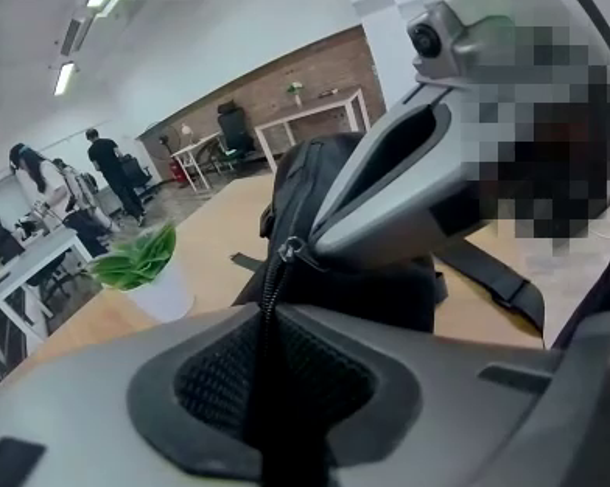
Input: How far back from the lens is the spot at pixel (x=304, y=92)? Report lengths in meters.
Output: 2.65 metres
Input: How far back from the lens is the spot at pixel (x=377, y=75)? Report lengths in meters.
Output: 2.28 metres
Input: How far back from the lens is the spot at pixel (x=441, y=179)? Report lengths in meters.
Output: 0.08 metres
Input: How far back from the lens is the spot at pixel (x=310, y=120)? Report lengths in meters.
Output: 2.86 metres
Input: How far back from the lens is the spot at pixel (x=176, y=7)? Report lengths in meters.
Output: 1.99 metres
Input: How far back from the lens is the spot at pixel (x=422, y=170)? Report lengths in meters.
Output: 0.09 metres
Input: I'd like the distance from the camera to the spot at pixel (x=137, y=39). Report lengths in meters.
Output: 2.45 metres
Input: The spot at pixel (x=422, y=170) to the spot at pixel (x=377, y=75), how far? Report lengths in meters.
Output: 3.01 metres
